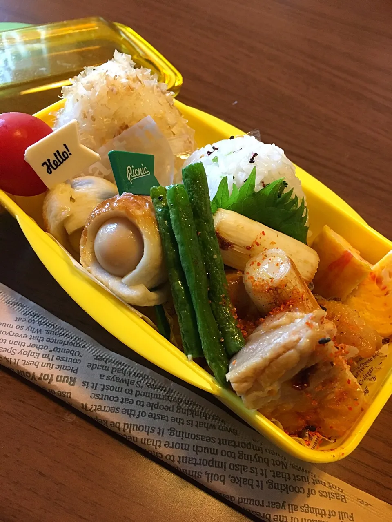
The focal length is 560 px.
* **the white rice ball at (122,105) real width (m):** 0.061
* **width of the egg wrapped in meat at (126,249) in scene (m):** 0.041
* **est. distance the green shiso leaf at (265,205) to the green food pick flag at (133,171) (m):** 0.054
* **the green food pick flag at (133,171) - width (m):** 0.019
